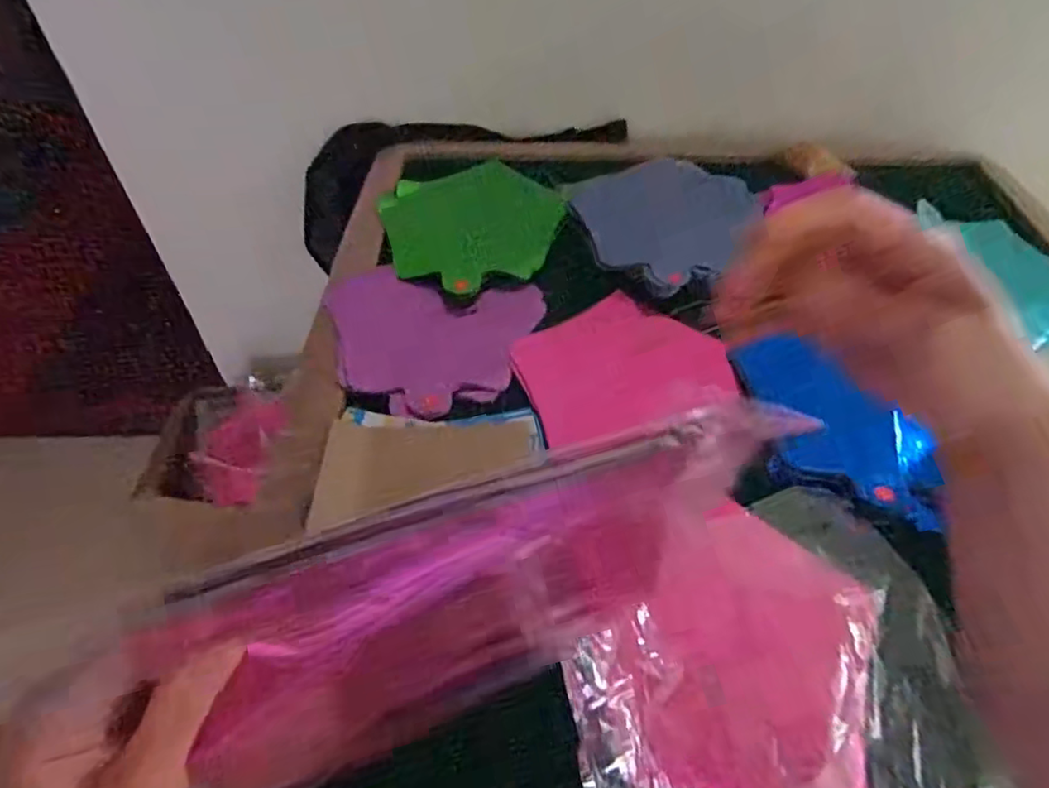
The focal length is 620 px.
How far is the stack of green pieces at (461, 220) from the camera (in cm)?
78.8
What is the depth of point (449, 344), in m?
0.66
